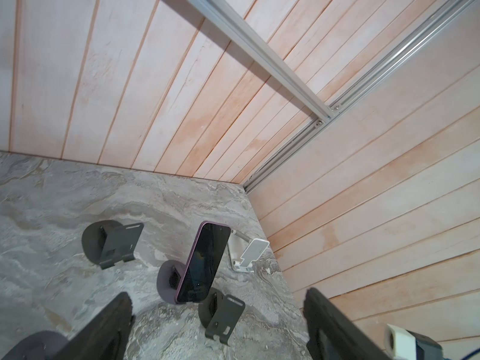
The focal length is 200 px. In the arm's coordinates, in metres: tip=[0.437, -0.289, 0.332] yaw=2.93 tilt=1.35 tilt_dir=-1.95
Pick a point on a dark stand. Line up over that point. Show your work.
Dark stand: at (110, 239)
Going straight down, the gripper lands: below the picture
Gap right in the picture: about -0.034 m
Gap up in the picture: about 0.147 m
Picture right, in the arm's axes = (cos(yaw), sin(yaw)) = (cos(2.93), sin(2.93)) = (-0.978, 0.210)
Picture up, in the arm's axes = (-sin(yaw), cos(yaw)) = (-0.210, -0.978)
Move = gap right * picture right + gap up * picture up = -0.034 * (-0.978, 0.210) + 0.147 * (-0.210, -0.978) = (0.002, -0.151) m
New position = tip + move = (0.437, -0.289) + (0.002, -0.151) = (0.439, -0.440) m
Length of the move = sqrt(0.002^2 + (-0.151)^2) = 0.151 m
Lined up already (within 0.02 m)? 0.151 >= 0.02, so no
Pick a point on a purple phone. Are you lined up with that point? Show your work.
Purple phone: at (212, 236)
Going straight down, the gripper lands: below the picture
Gap right in the picture: about 0.118 m
Gap up in the picture: about 0.177 m
Picture right, in the arm's axes = (cos(yaw), sin(yaw)) = (cos(2.93), sin(2.93)) = (-0.978, 0.210)
Picture up, in the arm's axes = (-sin(yaw), cos(yaw)) = (-0.210, -0.978)
Move = gap right * picture right + gap up * picture up = 0.118 * (-0.978, 0.210) + 0.177 * (-0.210, -0.978) = (-0.153, -0.148) m
New position = tip + move = (0.437, -0.289) + (-0.153, -0.148) = (0.284, -0.437) m
Length of the move = sqrt((-0.153)^2 + (-0.148)^2) = 0.213 m
Lined up (within 0.02 m)? 0.213 >= 0.02, so no
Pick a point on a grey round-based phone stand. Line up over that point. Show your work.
Grey round-based phone stand: at (170, 273)
Going straight down, the gripper lands: below the picture
Gap right in the picture: about 0.108 m
Gap up in the picture: about 0.165 m
Picture right, in the arm's axes = (cos(yaw), sin(yaw)) = (cos(2.93), sin(2.93)) = (-0.978, 0.210)
Picture up, in the arm's axes = (-sin(yaw), cos(yaw)) = (-0.210, -0.978)
Move = gap right * picture right + gap up * picture up = 0.108 * (-0.978, 0.210) + 0.165 * (-0.210, -0.978) = (-0.140, -0.139) m
New position = tip + move = (0.437, -0.289) + (-0.140, -0.139) = (0.297, -0.428) m
Length of the move = sqrt((-0.140)^2 + (-0.139)^2) = 0.197 m
Lined up already (within 0.02 m)? 0.197 >= 0.02, so no
